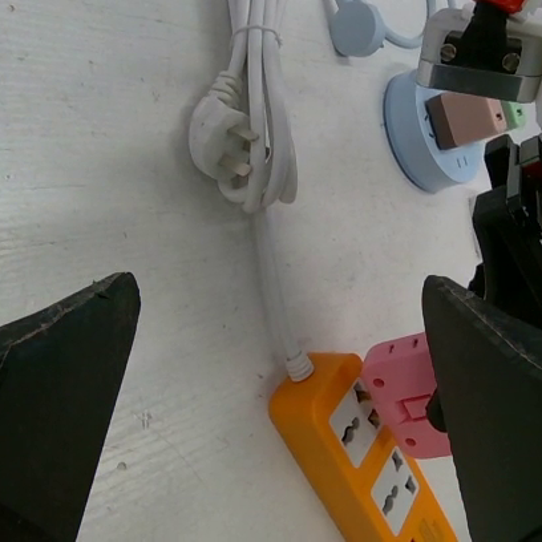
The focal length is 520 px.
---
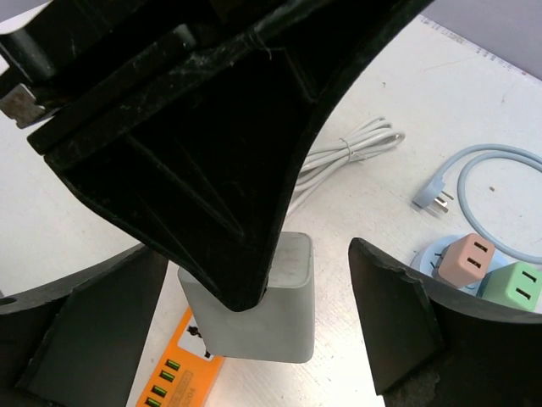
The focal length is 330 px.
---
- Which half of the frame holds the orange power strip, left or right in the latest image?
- left
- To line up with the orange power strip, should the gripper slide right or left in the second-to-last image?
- right
